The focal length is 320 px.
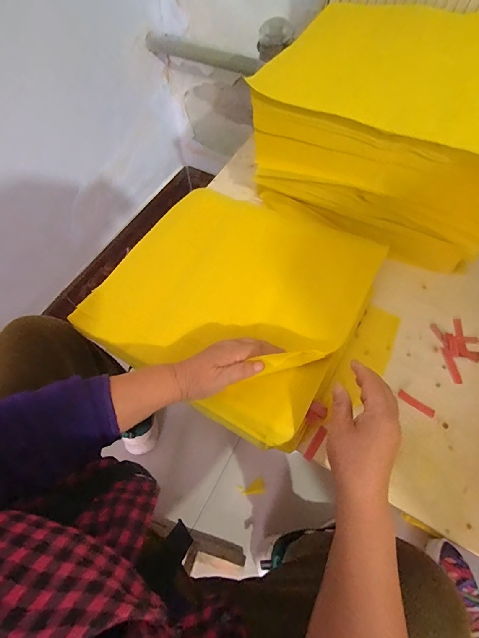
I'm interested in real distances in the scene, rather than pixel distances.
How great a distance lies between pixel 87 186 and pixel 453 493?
3.128ft

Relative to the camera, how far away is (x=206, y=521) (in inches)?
28.32

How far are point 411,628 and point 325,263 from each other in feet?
1.417

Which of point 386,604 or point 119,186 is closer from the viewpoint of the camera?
point 386,604

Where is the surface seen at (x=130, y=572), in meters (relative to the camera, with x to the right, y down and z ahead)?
(-0.082, 0.190, 0.237)

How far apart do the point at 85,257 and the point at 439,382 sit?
88.9cm

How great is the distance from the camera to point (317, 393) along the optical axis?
39.3 centimetres

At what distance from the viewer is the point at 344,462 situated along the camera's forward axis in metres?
0.290

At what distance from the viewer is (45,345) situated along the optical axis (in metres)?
0.459

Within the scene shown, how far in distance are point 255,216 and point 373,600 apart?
51.7 centimetres

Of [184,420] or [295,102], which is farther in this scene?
[184,420]

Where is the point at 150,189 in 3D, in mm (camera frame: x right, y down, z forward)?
(-287, -420, 1025)

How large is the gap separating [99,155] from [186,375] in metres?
0.727

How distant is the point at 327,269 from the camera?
49.6 cm

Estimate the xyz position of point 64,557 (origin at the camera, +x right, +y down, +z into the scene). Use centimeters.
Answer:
(-11.9, 16.3, 21.6)

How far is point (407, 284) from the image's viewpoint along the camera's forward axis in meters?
0.507

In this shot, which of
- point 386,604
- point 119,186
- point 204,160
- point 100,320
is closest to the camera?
point 386,604

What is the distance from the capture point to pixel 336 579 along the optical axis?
0.269 m

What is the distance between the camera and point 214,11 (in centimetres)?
72.5

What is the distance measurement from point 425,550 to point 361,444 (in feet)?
1.938

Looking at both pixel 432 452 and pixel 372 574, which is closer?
pixel 372 574

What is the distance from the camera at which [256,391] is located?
0.391m

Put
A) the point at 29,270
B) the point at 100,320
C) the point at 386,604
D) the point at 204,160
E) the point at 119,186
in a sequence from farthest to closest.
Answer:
the point at 204,160, the point at 119,186, the point at 29,270, the point at 100,320, the point at 386,604
